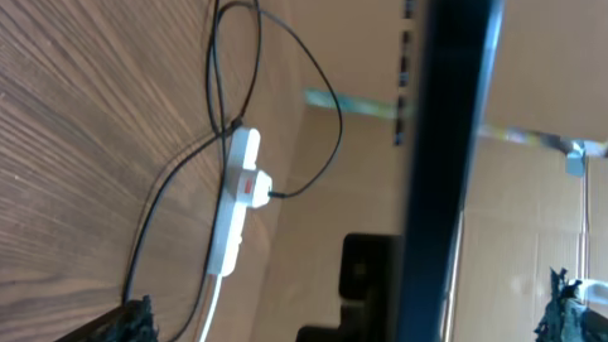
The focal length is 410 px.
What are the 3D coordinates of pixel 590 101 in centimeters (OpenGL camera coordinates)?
(60.7, 14.7, -81.4)

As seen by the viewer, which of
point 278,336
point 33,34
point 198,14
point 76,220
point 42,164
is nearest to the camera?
point 33,34

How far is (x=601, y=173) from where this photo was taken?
0.975 metres

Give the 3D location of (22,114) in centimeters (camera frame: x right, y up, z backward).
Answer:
(-15.0, 3.0, -23.2)

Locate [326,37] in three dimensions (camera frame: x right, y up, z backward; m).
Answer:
(0.048, 0.277, -0.854)

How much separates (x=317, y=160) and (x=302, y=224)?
0.551ft

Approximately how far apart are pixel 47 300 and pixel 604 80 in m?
0.919

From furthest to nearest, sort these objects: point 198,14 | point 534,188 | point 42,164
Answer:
1. point 534,188
2. point 198,14
3. point 42,164

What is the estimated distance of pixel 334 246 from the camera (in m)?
0.977

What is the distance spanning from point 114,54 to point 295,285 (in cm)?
75.2

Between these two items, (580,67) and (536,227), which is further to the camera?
(536,227)

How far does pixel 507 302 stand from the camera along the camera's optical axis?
2.951 feet

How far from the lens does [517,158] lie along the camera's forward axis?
3.308 ft

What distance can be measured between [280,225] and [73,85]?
769 millimetres

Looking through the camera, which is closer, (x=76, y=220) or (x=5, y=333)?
(x=5, y=333)

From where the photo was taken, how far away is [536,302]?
2.927 ft

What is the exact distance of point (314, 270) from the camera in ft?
3.158

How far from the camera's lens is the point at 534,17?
645 millimetres

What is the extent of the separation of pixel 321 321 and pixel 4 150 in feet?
2.640

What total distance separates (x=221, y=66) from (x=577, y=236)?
3.013 feet

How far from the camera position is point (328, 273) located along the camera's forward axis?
0.958m

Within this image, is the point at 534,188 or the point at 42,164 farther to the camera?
the point at 534,188

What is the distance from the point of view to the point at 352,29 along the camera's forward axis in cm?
81.3
